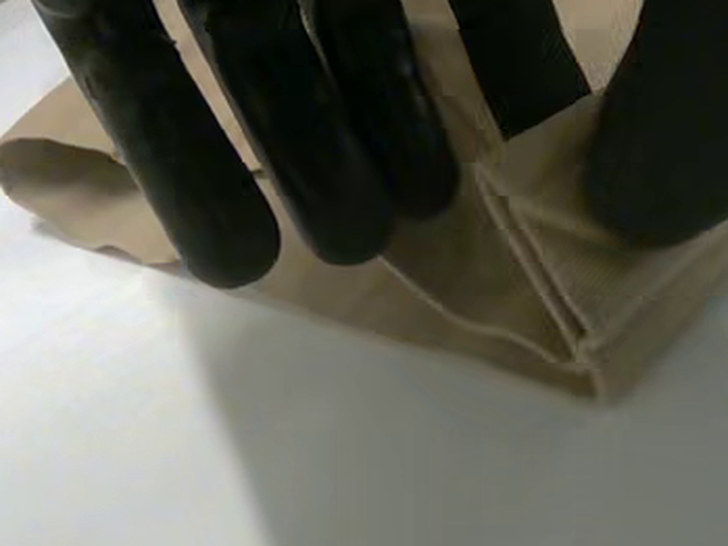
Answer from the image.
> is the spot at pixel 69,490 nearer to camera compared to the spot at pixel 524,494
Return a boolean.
False
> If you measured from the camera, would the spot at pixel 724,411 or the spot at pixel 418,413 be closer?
spot at pixel 724,411
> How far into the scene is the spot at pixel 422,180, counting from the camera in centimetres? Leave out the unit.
13.4
